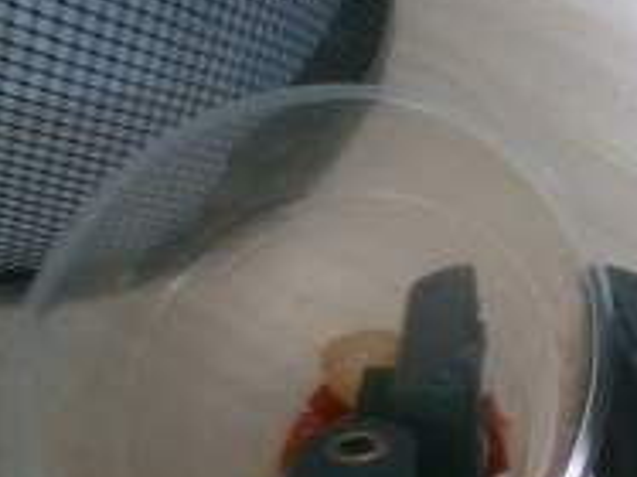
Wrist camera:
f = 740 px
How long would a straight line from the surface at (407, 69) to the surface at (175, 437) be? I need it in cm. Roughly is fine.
roughly 12 centimetres
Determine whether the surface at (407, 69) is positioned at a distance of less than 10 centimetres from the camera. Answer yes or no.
no
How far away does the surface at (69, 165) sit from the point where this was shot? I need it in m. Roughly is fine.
It's roughly 0.15 metres from the lens.
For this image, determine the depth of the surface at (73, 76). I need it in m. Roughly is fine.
I'd estimate 0.14 metres.
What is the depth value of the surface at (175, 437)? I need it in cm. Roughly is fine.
The camera is 17 centimetres from the surface at (175, 437).
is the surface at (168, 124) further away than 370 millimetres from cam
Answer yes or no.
no
